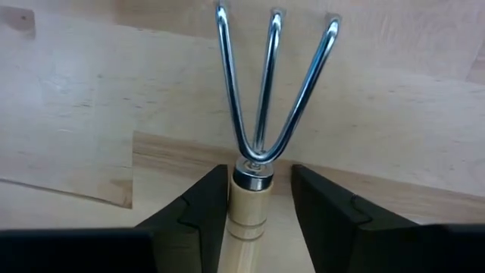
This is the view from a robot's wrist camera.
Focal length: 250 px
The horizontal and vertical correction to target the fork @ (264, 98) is 1 mm to the left and 35 mm up.
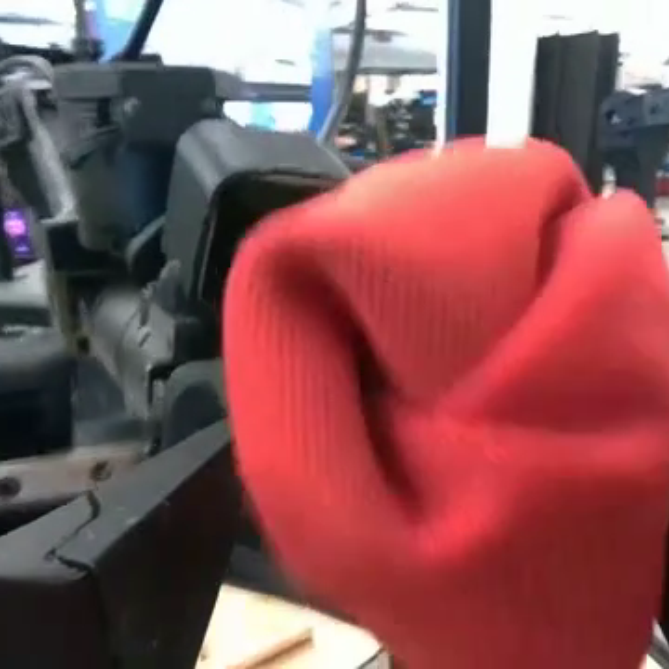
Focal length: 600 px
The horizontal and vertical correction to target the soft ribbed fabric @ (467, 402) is 1 mm to the right and 25 mm up.
